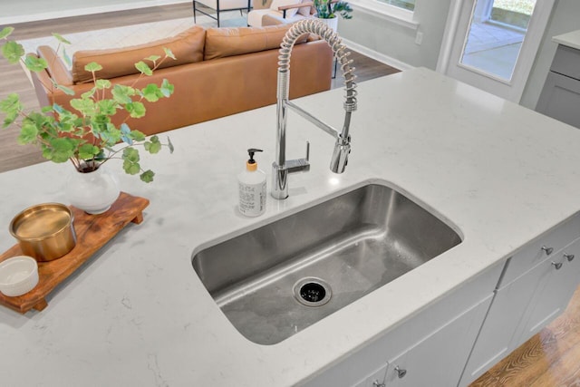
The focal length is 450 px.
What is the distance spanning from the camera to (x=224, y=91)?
2.83m

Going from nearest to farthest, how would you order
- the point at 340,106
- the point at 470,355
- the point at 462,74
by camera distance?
the point at 470,355, the point at 340,106, the point at 462,74

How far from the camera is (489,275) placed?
1.23 meters

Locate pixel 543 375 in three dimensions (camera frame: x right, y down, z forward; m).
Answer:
(1.07, 0.77, 1.89)

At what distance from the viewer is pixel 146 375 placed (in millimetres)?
840

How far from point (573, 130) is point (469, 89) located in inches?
18.1

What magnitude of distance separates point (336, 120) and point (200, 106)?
132 centimetres

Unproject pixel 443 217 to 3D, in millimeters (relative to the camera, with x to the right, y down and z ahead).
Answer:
(431, 69, 1261)

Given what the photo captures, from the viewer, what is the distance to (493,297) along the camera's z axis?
1338mm

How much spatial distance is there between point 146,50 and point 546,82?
96.4 inches

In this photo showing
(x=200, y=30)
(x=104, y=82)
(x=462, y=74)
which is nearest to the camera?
(x=104, y=82)

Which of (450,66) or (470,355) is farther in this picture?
(450,66)

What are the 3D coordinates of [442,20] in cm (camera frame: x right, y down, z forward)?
(147, -166, 432)

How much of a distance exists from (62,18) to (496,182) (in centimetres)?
656

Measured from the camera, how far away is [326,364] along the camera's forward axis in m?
0.87

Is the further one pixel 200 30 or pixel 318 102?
pixel 200 30

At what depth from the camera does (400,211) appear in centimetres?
142

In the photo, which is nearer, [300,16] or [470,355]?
[470,355]

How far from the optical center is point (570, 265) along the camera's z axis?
168 cm

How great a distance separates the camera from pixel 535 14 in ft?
11.7

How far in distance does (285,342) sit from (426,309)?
14.6 inches

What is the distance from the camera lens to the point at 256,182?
1164 millimetres

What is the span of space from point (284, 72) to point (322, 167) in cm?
43
